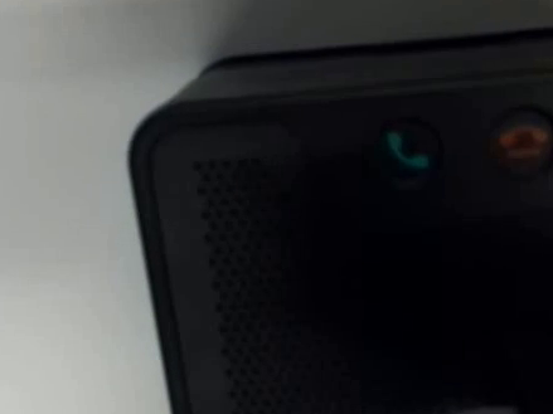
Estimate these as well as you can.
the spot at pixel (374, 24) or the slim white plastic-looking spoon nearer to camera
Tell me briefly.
I can't spot any slim white plastic-looking spoon.
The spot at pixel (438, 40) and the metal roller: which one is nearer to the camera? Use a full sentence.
I'd need a view that shows the metal roller, and this one doesn't.
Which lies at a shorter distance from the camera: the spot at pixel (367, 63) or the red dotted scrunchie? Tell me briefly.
I can't spot any red dotted scrunchie.
Is it the green phone button or the spot at pixel (20, 96) that's farther from the camera? Use a full sentence.
Between the spot at pixel (20, 96) and the green phone button, the one that lies farther from the camera is the spot at pixel (20, 96).
I'm checking: the red hang-up button further than 10 cm from the camera?
Yes.
